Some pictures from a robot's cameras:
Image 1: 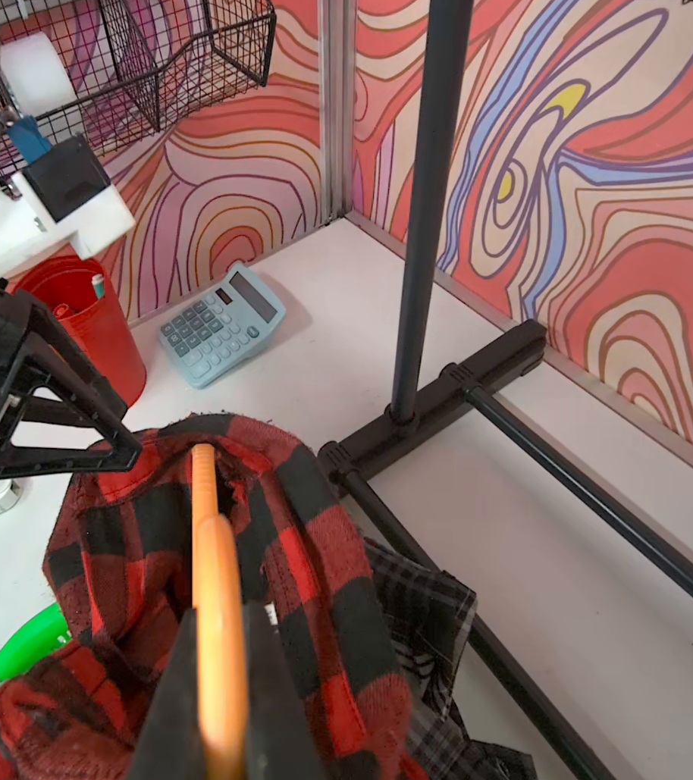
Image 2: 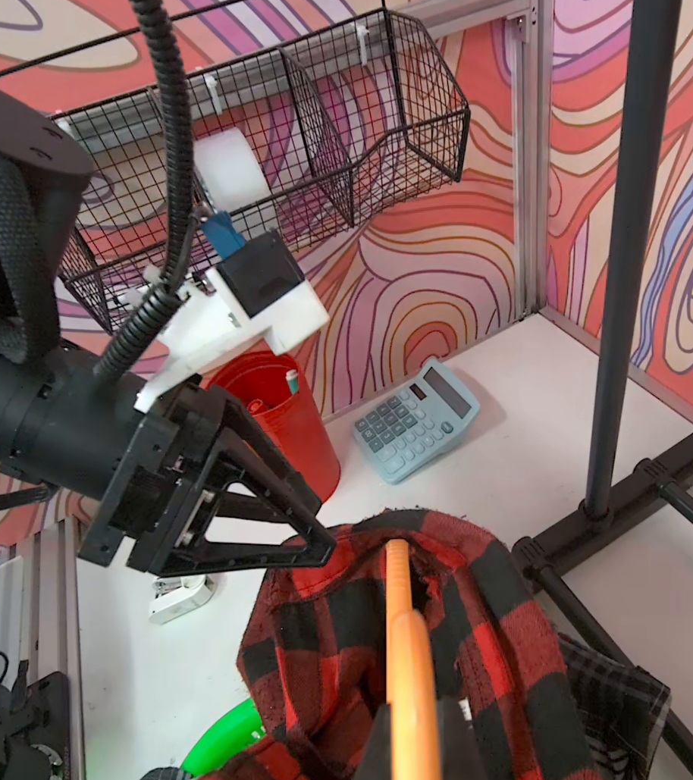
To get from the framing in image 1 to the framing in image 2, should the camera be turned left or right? left
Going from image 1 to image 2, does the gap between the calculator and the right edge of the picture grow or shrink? shrink
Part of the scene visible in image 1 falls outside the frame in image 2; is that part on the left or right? right
